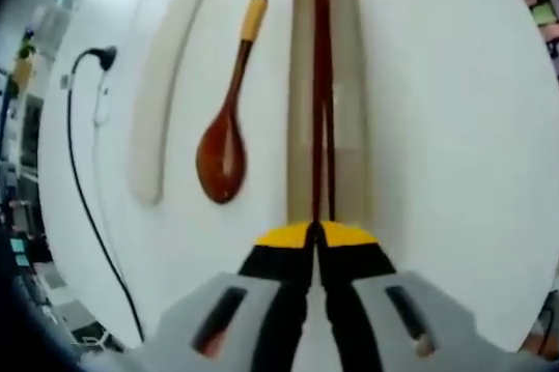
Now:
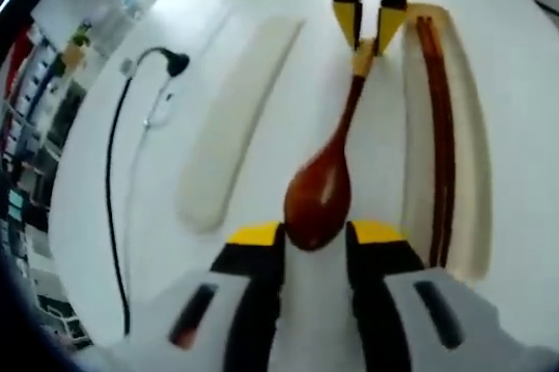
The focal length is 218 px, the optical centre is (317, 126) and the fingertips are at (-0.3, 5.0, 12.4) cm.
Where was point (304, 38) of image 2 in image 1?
[206, 8]
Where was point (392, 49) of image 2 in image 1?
[283, 3]
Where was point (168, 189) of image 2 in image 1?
[121, 175]
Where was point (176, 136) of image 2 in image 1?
[117, 127]
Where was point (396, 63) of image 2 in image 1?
[284, 20]
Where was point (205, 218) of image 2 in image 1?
[148, 190]
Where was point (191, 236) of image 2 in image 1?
[145, 210]
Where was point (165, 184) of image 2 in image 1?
[118, 172]
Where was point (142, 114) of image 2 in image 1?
[89, 116]
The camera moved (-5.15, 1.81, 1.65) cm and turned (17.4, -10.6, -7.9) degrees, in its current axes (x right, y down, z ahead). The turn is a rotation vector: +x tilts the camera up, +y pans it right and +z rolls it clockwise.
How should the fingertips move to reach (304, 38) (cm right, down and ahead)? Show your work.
Match in image 1: (206, 8)
Lens distortion: too large to triangulate
Estimated depth ≈ 21.3 cm
Right of the camera ≈ -1.4 cm
Down from the camera ≈ -9.1 cm
Offset = (right, down, depth) − fingertips = (-1.4, -9.1, 21.3) − (-0.3, 5.0, 12.4) = (-1.1, -14.1, 8.9) cm
Between the fingers? no
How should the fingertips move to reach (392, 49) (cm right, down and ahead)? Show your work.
Match in image 1: (283, 3)
Lens distortion: too large to triangulate
Estimated depth ≈ 18.3 cm
Right of the camera ≈ 6.9 cm
Down from the camera ≈ -7.1 cm
Offset = (right, down, depth) − fingertips = (6.9, -7.1, 18.3) − (-0.3, 5.0, 12.4) = (7.2, -12.1, 5.9) cm
Between the fingers? no
